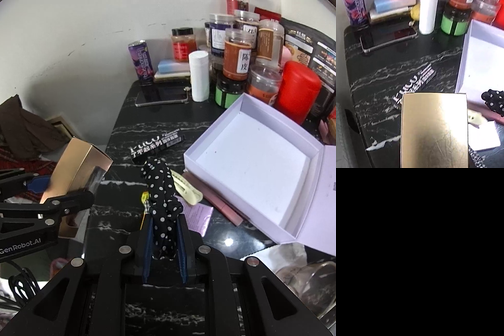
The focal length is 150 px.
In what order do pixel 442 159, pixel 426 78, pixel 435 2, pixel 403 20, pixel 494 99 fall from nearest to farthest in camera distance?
pixel 442 159
pixel 494 99
pixel 426 78
pixel 435 2
pixel 403 20

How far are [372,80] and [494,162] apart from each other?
29.4cm

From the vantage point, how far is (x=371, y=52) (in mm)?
359

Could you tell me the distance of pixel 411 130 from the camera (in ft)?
0.308

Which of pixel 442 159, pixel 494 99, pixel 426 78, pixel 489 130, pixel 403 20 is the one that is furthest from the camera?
pixel 403 20

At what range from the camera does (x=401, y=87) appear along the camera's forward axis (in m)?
0.307

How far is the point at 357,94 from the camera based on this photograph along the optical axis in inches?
11.70

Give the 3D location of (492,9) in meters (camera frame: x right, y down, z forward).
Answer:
(0.181, -0.207, 0.338)

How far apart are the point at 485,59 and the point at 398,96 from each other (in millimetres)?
229

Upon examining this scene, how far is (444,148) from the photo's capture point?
8.8cm

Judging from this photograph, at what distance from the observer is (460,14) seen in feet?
1.140

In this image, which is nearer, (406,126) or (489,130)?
(406,126)

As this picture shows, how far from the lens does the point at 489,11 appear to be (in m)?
0.343

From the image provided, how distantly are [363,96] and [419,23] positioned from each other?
23.4 cm

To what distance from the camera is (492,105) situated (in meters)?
0.142

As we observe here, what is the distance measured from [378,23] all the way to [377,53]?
0.130 meters

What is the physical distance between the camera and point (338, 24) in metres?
0.423

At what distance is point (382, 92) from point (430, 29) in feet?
0.692

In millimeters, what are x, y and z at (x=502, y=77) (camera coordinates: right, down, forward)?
(197, -23, 329)

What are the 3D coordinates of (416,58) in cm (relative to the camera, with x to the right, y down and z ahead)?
(-0.9, -5.9, 35.0)

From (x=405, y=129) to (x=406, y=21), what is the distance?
392 mm

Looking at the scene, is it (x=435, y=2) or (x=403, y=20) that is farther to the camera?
(x=403, y=20)

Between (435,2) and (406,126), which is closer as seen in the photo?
(406,126)
